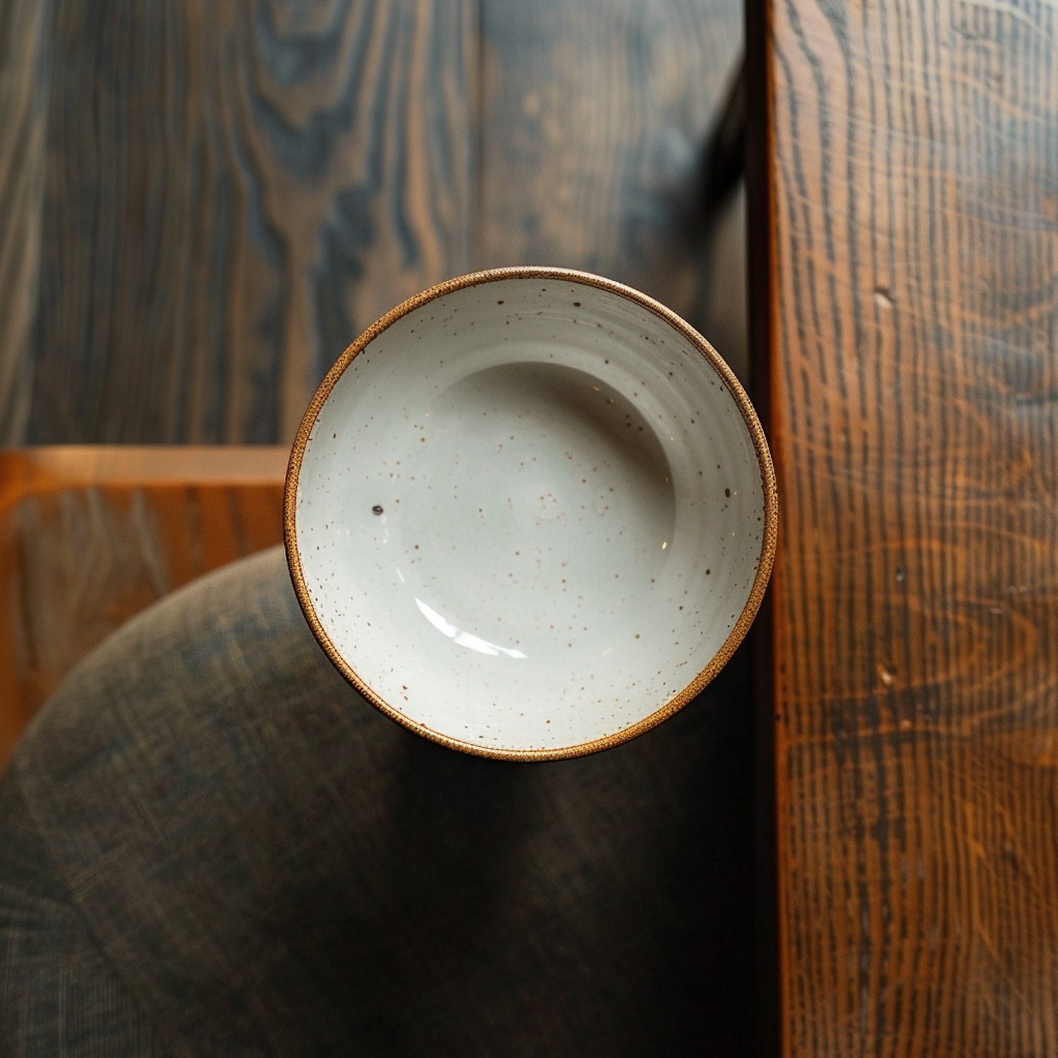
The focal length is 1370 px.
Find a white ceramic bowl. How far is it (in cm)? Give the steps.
Position in the image: (530, 513)
Opposite edges: (327, 649), (733, 378)
Apparent size = √((733 - 327)² + (649 - 378)²) = 488 px
Real size ≈ 15.7 cm
Distance from the camera = focal length · real size / apparent size = 1370 · 15.7 / 488 = 44.1 cm
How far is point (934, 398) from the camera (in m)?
0.433
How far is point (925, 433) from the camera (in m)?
0.432
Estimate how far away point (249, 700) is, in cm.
48.5
